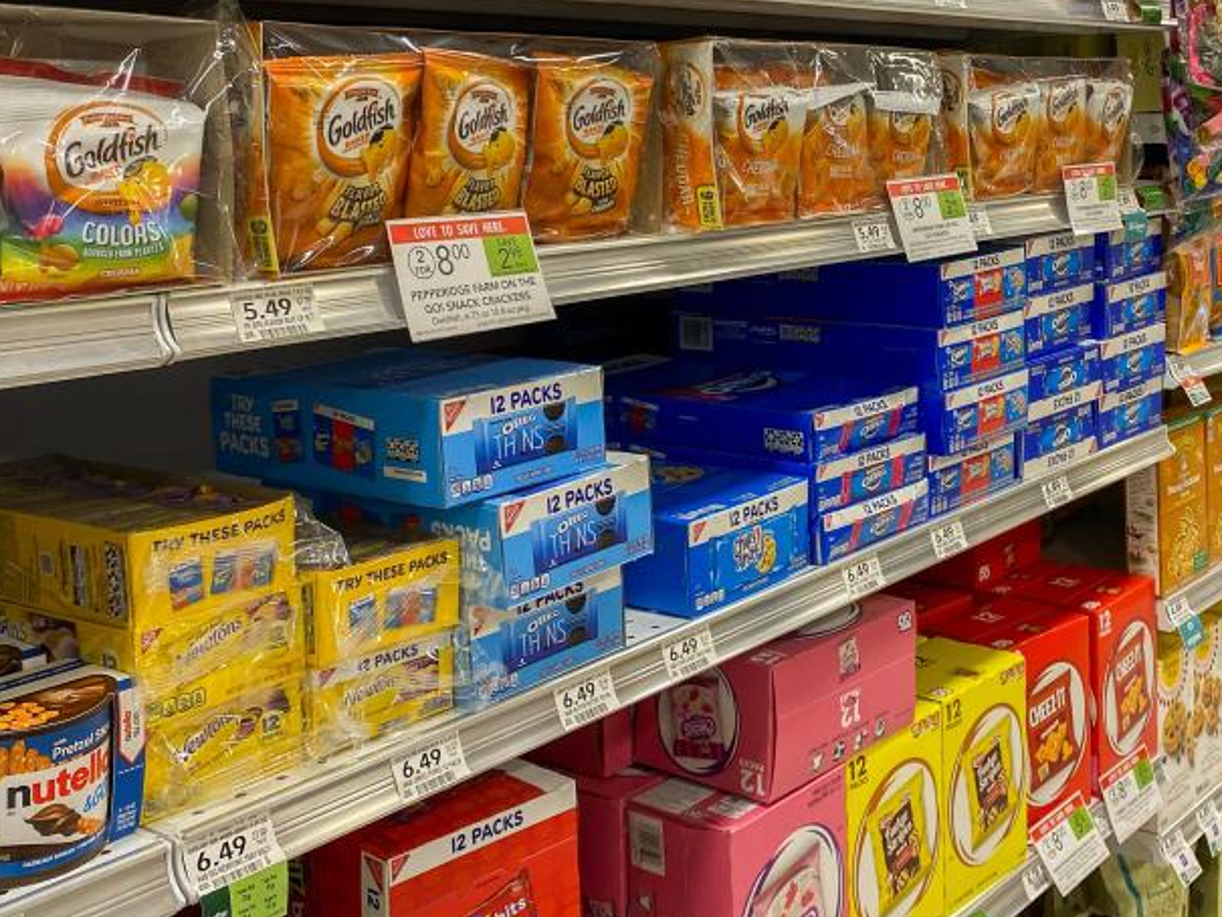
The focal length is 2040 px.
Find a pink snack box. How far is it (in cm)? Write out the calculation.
Location: (788, 703)
Endpoints: (643, 764), (913, 649)
Span in the image = sqrt((913 - 643)^2 + (764 - 649)^2) = 293 px
Physical span: about 21.5 cm
Distance = focal length * physical span / span in the image = 2040 * 21.5 / 293 = 149.7 cm
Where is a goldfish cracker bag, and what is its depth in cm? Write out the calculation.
Location: (588, 138)
Endpoints: (572, 239), (602, 45)
Span in the image = sqrt((602 - 572)^2 + (239 - 45)^2) = 196 px
Physical span: about 12.7 cm
Distance = focal length * physical span / span in the image = 2040 * 12.7 / 196 = 132.2 cm
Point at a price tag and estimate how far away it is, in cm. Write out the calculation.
Location: (467, 273)
Endpoints: (390, 263), (544, 281)
Span in the image = sqrt((544 - 390)^2 + (281 - 263)^2) = 155 px
Physical span: about 9.1 cm
Distance = focal length * physical span / span in the image = 2040 * 9.1 / 155 = 119.8 cm
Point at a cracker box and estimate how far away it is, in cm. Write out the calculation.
Location: (411, 427)
Endpoints: (217, 427), (600, 423)
Span in the image = sqrt((600 - 217)^2 + (427 - 423)^2) = 383 px
Physical span: about 24.0 cm
Distance = focal length * physical span / span in the image = 2040 * 24.0 / 383 = 127.8 cm
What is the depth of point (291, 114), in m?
1.140
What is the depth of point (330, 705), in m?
1.164
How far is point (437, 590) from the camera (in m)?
1.220
